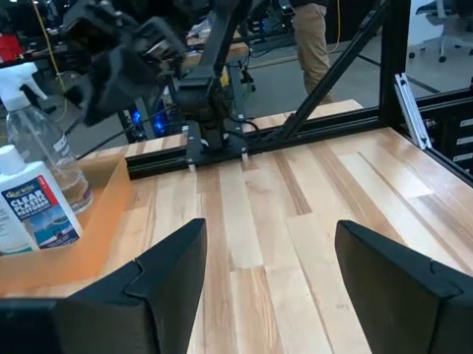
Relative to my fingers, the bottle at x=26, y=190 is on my left.
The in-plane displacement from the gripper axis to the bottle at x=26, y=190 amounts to 29.0 cm to the left and 9.3 cm down.
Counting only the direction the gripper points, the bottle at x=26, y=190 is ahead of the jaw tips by 27.4 cm.
